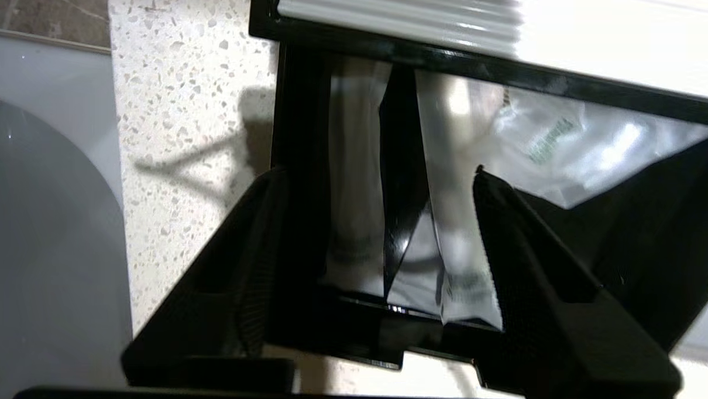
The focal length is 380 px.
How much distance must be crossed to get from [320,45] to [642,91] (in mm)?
110

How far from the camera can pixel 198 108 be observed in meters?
0.208

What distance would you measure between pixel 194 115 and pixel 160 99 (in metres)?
0.020

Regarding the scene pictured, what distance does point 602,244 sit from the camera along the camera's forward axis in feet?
0.686

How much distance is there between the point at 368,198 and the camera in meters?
0.196

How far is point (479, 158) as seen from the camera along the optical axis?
0.169 m

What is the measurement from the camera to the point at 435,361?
0.259 m

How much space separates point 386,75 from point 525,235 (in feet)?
0.337

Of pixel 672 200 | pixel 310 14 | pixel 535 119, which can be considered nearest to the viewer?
pixel 310 14

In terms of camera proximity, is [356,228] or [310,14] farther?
[356,228]

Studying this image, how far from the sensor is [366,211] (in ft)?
0.651

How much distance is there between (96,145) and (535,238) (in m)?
0.528

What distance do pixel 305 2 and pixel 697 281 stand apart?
21.0cm

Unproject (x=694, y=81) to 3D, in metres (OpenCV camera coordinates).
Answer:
(0.113, -0.039, 0.125)

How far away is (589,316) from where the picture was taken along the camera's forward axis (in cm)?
7.6

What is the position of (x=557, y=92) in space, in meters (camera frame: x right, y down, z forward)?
(0.069, -0.036, 0.127)

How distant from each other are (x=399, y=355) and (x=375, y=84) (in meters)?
0.144

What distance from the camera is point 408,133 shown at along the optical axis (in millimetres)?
188

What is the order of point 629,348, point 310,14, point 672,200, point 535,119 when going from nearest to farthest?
point 629,348
point 310,14
point 535,119
point 672,200

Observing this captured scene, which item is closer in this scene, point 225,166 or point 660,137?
point 660,137

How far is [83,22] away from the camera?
437 millimetres

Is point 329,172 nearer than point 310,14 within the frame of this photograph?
No

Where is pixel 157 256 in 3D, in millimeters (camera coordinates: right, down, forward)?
(-130, 38, 245)
